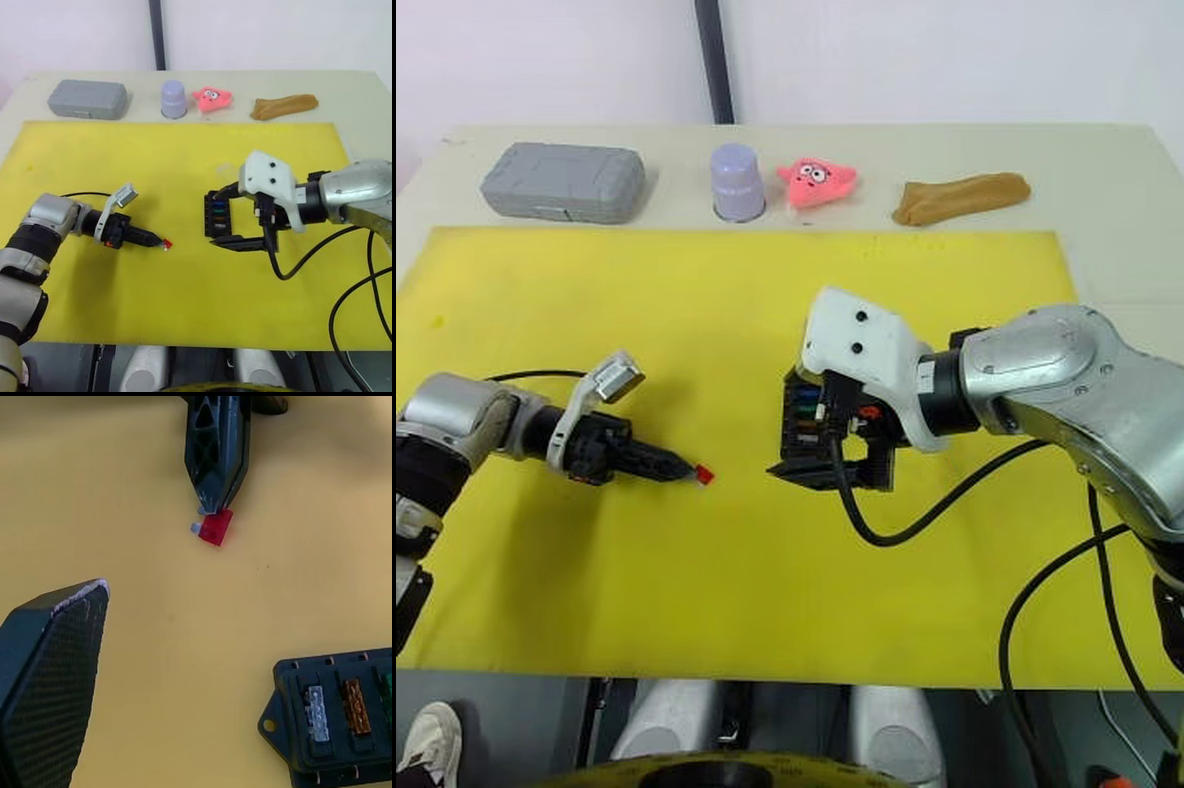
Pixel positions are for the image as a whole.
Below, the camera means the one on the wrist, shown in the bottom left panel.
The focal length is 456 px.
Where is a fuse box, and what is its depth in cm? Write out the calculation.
Location: (379, 711)
Opposite edges: (354, 653), (373, 781)
Apparent size = √((373 − 354)² + (781 − 653)²) = 129 px
True size ≈ 5.1 cm
Distance = focal length × true size / apparent size = 456 × 5.1 / 129 = 18.0 cm
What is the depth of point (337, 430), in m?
0.261
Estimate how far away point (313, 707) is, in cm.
17.1
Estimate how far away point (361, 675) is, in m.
0.180
